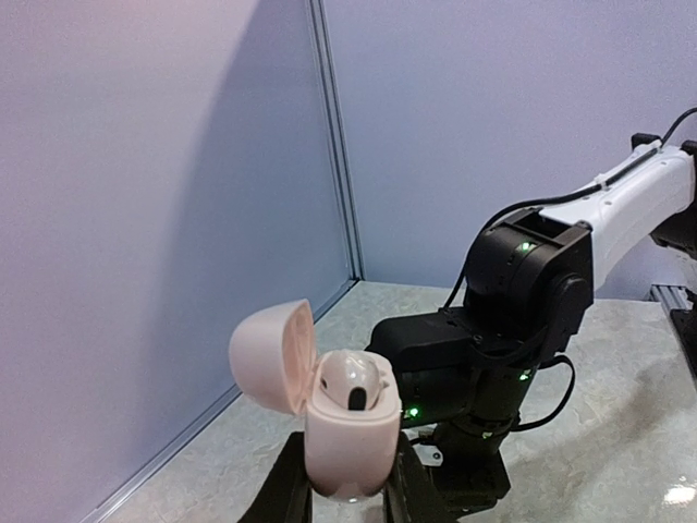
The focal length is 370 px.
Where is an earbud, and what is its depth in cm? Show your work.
Position in the image: (350, 378)
Edge pixels: (320, 380), (380, 380)
Span in the image = 380 − 320 = 60 px
True span ≈ 1.3 cm
Distance = focal length × true span / span in the image = 370 × 1.3 / 60 = 8.0 cm
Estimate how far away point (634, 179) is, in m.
0.224
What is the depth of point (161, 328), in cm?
47.6
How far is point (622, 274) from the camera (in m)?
0.661
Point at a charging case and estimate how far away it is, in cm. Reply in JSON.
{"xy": [274, 360], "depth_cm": 7.1}
